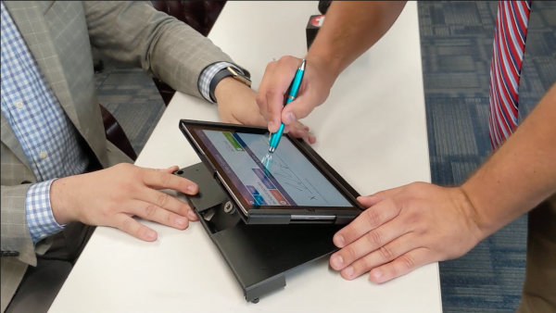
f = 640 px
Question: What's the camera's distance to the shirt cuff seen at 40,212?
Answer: That's 35.8 inches.

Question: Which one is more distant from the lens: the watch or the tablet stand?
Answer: That's the watch.

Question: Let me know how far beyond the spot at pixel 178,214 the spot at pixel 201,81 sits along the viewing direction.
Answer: Around 8.1 inches deeper.

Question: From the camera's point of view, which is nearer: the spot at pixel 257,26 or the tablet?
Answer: The closer one is the tablet.

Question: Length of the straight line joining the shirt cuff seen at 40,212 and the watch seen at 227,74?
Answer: It's about 14.6 inches.

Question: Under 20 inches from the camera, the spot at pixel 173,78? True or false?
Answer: false

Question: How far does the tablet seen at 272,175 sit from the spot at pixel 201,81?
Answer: About 12.3 inches.

